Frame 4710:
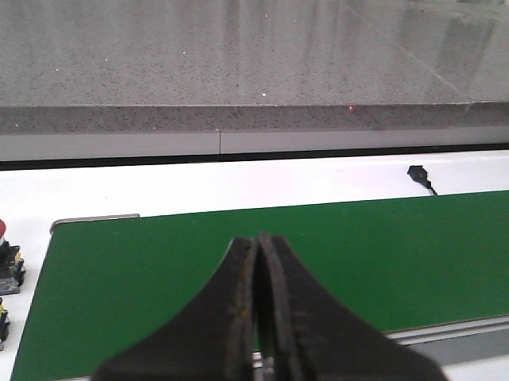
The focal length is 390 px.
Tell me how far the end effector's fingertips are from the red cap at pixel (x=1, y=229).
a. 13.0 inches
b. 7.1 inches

a.

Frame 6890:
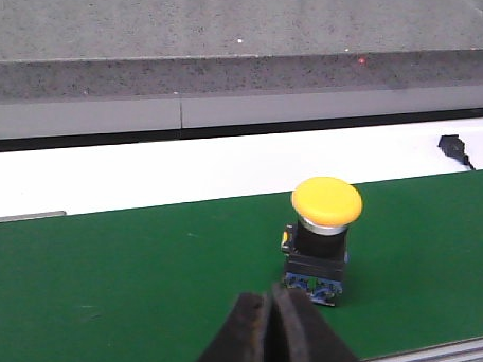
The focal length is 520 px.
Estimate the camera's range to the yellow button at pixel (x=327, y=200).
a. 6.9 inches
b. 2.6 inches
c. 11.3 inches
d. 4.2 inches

c.

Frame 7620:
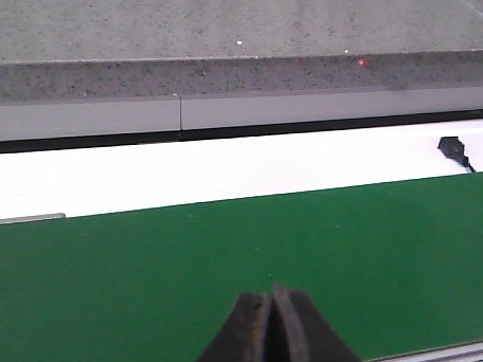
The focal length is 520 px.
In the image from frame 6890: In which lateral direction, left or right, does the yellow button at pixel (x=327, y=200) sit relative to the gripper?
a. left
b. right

b.

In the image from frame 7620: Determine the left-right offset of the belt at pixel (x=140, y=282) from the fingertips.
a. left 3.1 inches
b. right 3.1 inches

a.

